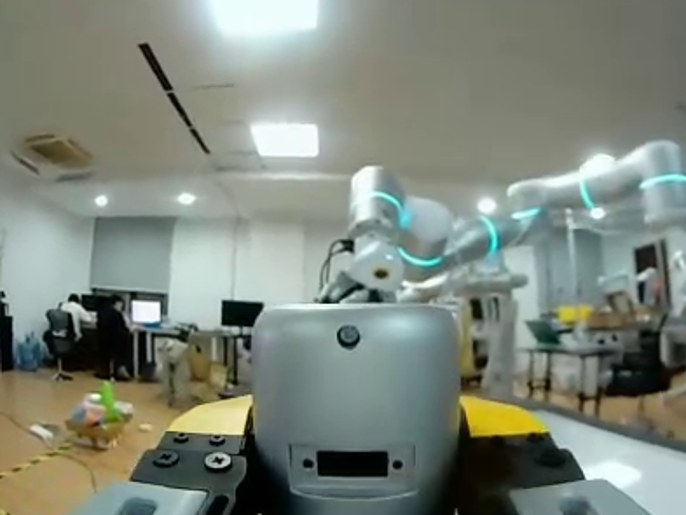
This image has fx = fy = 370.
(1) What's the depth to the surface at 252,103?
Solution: 273 cm.
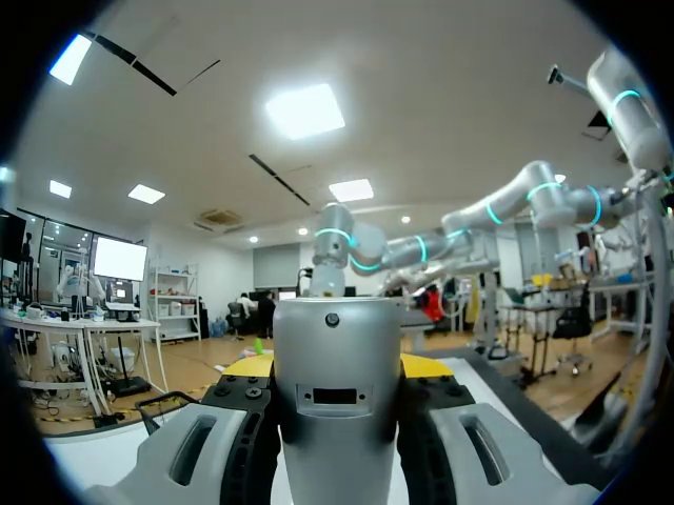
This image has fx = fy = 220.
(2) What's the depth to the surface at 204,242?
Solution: 481 cm.
